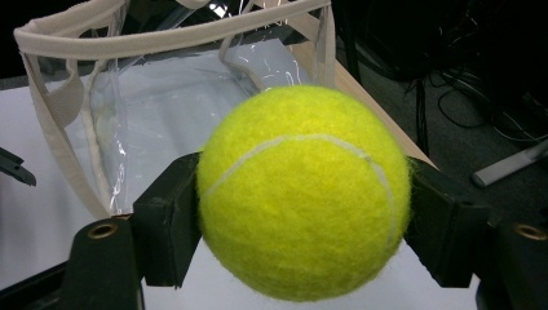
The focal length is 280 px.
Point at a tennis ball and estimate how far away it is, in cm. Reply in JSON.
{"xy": [303, 169], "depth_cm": 5.2}
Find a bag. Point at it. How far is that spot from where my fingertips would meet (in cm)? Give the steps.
Where the fingertips would meet: at (295, 171), depth ≈ 11.2 cm
Bag: at (144, 67), depth ≈ 43.5 cm
Ahead = object depth - fingertip depth = 43.5 - 11.2 = 32.3 cm
Right of the fingertips ≈ -21.0 cm
Down from the fingertips ≈ -14.1 cm
Distance = √(ahead² + right² + down²) = √(32.3² + (-21.0)² + (-14.1)²) = 41.0 cm
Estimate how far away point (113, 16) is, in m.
0.20
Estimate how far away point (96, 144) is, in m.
0.34
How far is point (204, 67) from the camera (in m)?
0.45
